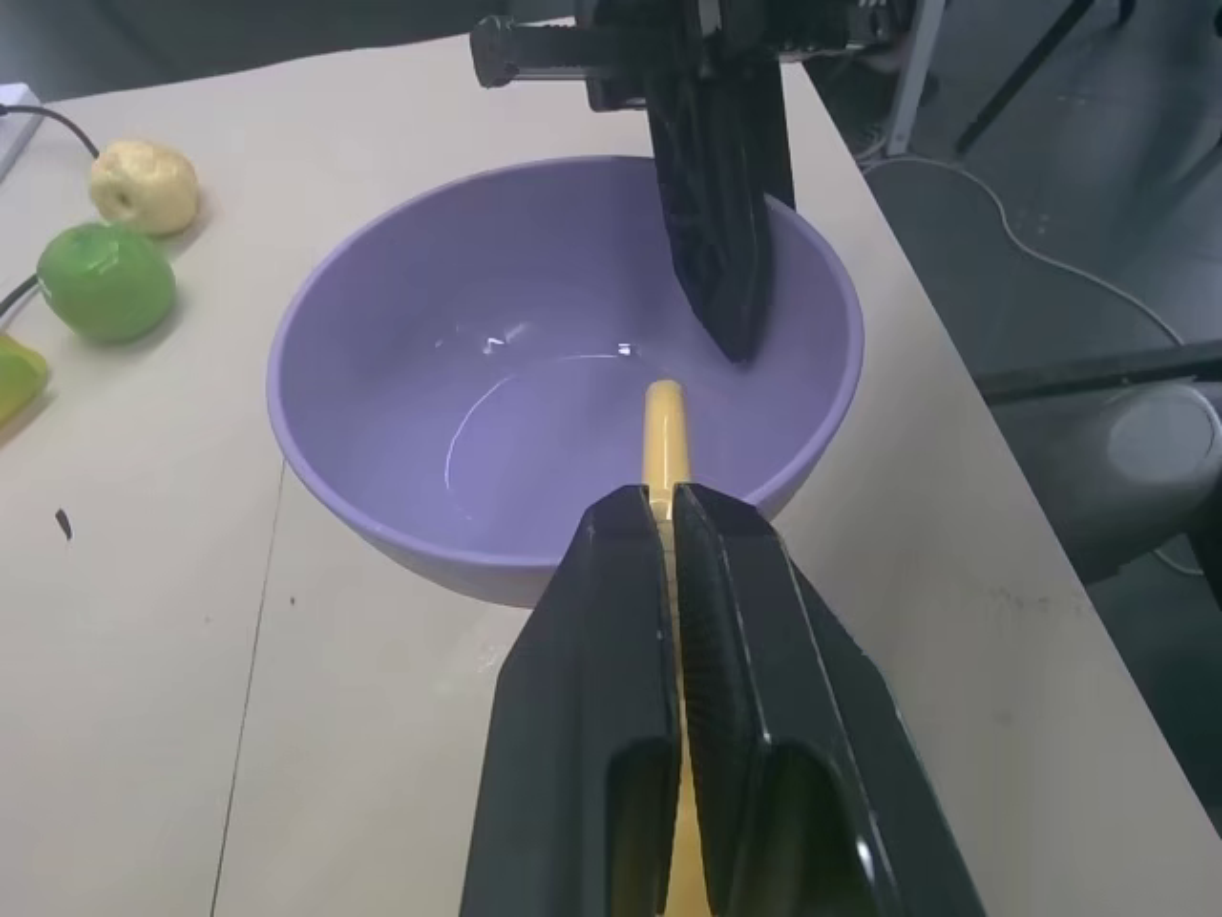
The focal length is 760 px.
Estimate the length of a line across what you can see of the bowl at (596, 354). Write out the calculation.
Physical span ≈ 12.7 cm
Edges: (293, 465), (840, 266)
Span in the image = √((840 − 293)² + (465 − 266)²) = 582 px
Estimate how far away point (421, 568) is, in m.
0.14
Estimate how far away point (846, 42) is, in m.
0.18
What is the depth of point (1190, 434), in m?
0.44
